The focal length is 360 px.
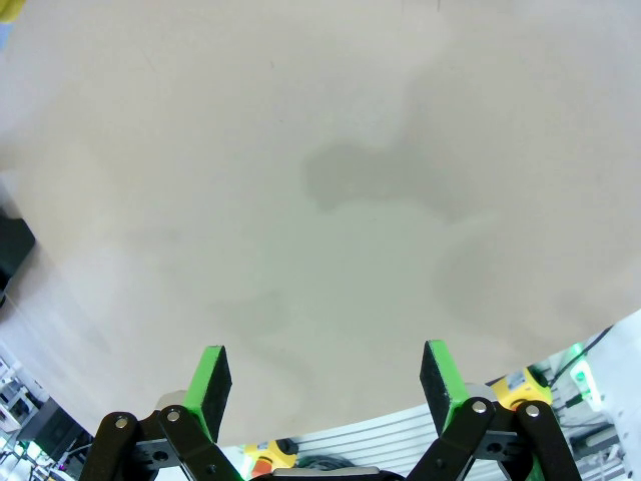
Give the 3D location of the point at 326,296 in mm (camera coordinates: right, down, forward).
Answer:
(4, 41, 303)

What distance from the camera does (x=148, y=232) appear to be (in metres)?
0.312

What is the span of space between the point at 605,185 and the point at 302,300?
0.865ft

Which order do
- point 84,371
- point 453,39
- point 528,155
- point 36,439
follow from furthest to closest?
1. point 36,439
2. point 84,371
3. point 528,155
4. point 453,39

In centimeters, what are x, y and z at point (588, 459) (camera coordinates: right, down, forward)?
(51.5, 41.0, 47.3)

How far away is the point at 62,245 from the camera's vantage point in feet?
1.150

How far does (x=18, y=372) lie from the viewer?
9.228 feet

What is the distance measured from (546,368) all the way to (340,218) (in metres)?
0.418

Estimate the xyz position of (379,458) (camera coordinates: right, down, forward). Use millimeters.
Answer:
(117, 432, 652)

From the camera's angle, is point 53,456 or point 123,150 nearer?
point 123,150

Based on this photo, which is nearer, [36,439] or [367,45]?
[367,45]

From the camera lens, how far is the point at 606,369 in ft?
1.193

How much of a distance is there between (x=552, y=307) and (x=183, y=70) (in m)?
0.350

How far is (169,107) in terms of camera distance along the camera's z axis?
0.815 ft

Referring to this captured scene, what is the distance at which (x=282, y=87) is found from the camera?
0.228 meters

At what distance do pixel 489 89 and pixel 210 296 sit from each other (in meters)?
0.289

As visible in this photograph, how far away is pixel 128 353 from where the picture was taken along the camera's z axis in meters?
0.417

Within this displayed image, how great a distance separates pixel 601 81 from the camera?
6.86 inches

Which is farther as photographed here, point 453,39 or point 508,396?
point 508,396

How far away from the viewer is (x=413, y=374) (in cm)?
32.8

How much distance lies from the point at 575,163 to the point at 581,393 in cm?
39.8

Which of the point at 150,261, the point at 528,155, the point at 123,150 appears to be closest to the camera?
the point at 528,155

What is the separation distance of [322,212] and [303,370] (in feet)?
0.571
